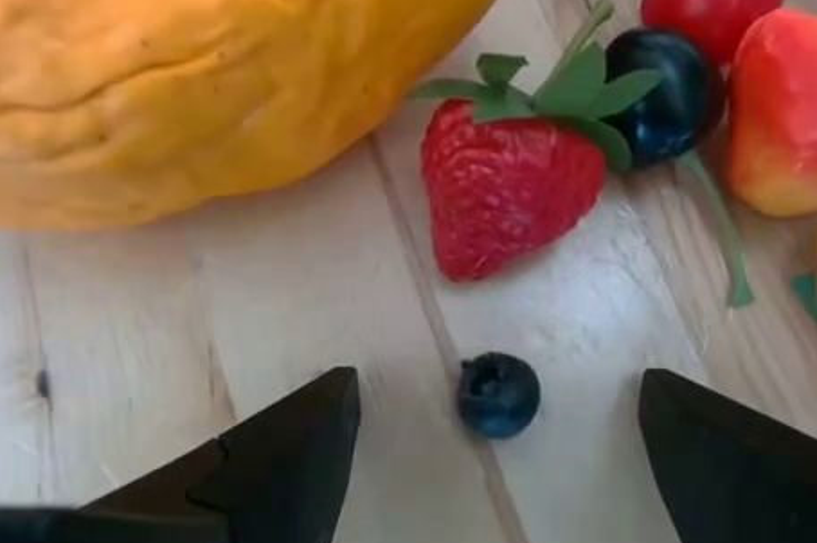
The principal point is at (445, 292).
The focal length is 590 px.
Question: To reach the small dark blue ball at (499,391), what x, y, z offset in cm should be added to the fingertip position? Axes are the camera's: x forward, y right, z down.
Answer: -0.7, -0.1, -0.1

